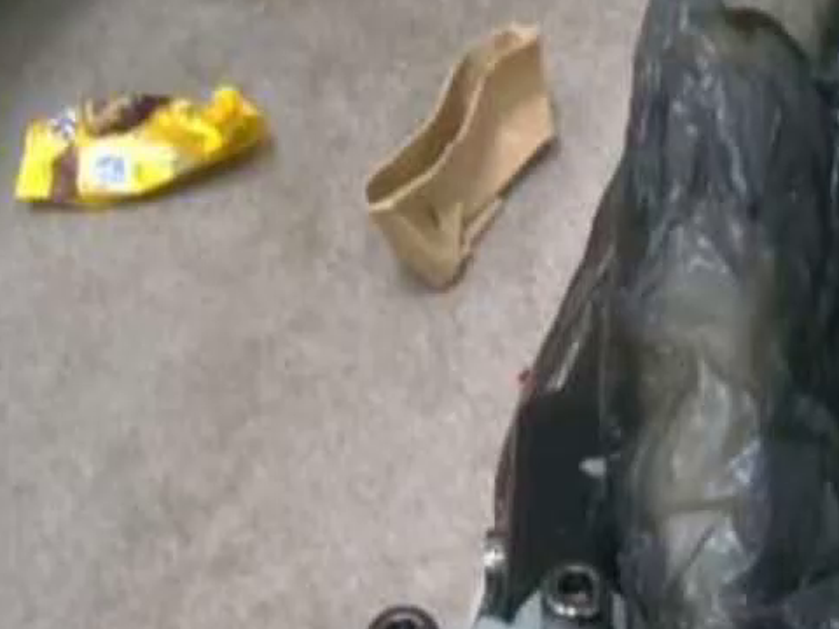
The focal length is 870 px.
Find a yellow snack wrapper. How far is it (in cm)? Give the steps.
Position in the image: (114, 151)
Edges: (20, 168), (265, 122)
Size in pixels = sqrt((265 - 20)^2 + (168 - 122)^2) = 249 px
Real size: about 19.0 cm
Depth = focal length * real size / size in pixels = 870 * 19.0 / 249 = 66.4 cm
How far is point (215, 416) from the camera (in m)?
0.547
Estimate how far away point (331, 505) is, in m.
0.508
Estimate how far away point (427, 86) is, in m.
0.739
